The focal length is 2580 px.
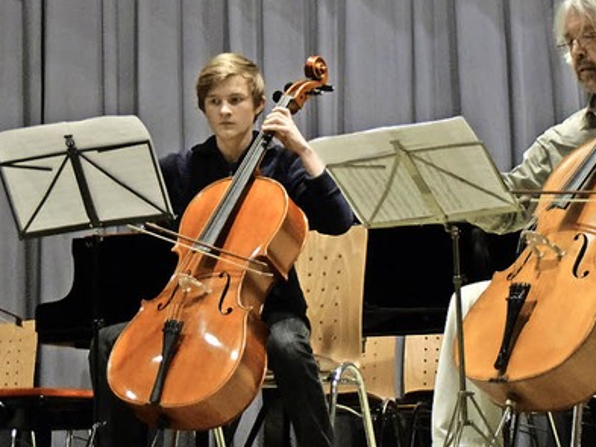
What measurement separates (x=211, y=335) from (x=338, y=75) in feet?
14.1

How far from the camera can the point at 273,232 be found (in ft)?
20.9

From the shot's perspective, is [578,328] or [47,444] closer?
[578,328]

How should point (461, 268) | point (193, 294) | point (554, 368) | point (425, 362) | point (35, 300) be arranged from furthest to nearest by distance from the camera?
point (35, 300) > point (425, 362) > point (461, 268) > point (193, 294) > point (554, 368)

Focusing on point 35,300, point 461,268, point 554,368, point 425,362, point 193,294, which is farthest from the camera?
point 35,300

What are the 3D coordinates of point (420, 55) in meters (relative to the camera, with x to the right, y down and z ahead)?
(0.48, -0.66, 10.10)

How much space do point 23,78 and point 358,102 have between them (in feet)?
5.25

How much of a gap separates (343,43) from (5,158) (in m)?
4.18

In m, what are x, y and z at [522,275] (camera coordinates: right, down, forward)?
(0.50, 0.12, 5.79)

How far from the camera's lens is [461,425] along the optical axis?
18.0ft

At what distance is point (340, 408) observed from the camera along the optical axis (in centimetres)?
775

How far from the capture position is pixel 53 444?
10383mm

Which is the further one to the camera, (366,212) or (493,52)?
(493,52)

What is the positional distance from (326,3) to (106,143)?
4.20 meters

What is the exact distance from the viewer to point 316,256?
7.88 meters

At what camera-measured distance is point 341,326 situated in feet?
24.3

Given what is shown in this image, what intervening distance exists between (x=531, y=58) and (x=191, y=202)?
10.6 ft

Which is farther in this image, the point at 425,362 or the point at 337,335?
the point at 425,362

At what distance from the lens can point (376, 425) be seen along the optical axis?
8256 millimetres

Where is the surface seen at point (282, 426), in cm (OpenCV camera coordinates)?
(-4, 59, 752)

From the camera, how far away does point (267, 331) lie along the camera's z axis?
6343 mm

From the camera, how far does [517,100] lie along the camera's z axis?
389 inches

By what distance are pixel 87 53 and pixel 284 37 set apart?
3.06ft
